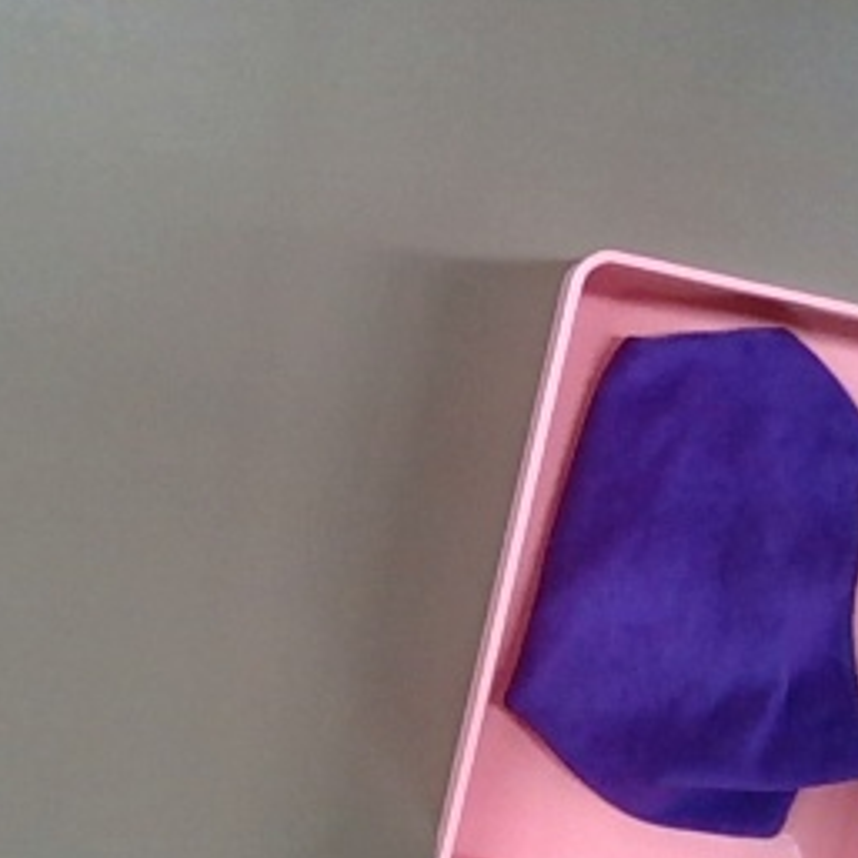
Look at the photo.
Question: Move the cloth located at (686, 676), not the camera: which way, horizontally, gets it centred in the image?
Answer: left

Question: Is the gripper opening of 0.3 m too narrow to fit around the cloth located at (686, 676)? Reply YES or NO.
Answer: NO

